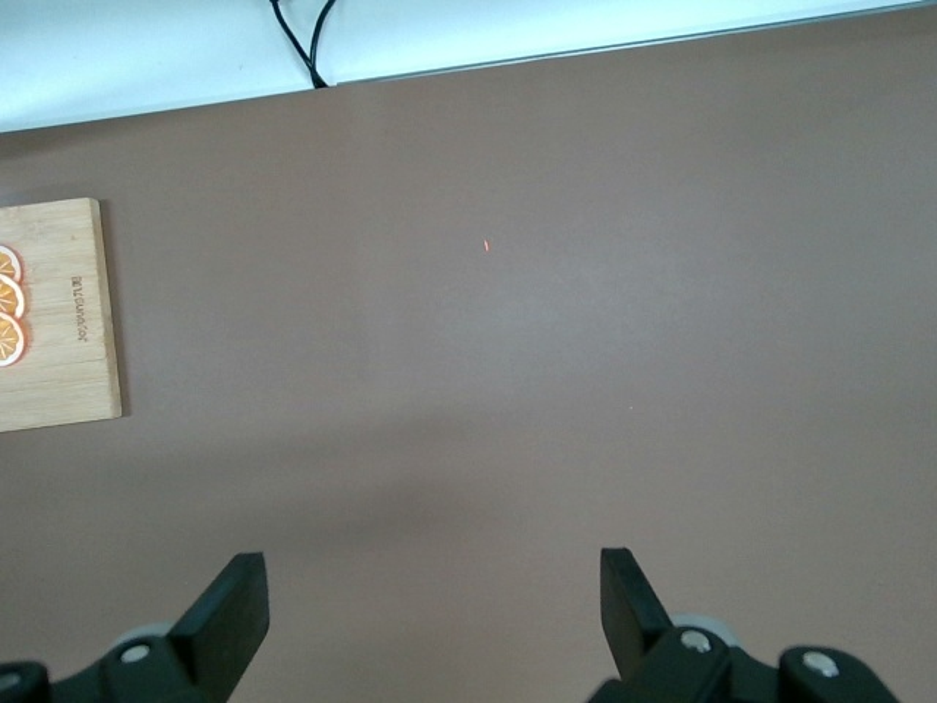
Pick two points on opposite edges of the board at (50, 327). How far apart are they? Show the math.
True span ≈ 23.4 cm
Endpoints: (37, 204), (61, 424)
Span in pixels = sqrt((61 - 37)^2 + (424 - 204)^2) = 221 px
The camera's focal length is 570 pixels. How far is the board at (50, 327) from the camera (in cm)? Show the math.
Distance = focal length * true span / span in pixels = 570 * 23.4 / 221 = 60.4 cm
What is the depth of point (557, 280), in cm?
59.8
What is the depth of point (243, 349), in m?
0.60
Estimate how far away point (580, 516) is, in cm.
59.5
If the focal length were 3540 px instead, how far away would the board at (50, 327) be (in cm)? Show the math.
Distance = focal length * true span / span in pixels = 3540 * 23.4 / 221 = 374.8 cm
